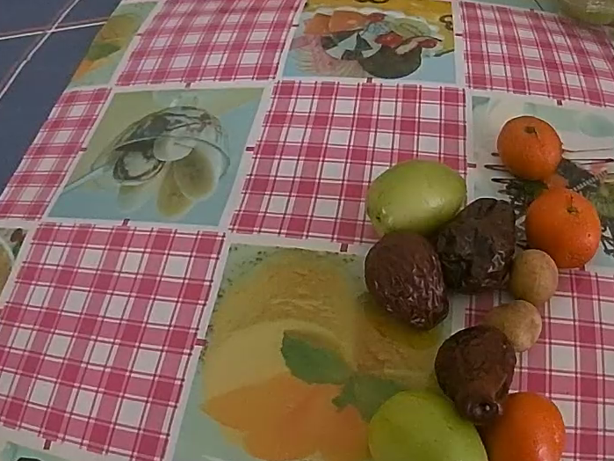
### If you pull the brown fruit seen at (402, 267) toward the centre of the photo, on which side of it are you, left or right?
left

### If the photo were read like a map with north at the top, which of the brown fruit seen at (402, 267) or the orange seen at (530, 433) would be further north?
the brown fruit

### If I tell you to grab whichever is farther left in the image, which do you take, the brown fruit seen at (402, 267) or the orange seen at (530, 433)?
the brown fruit

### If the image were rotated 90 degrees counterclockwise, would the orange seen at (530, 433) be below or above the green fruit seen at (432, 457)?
above

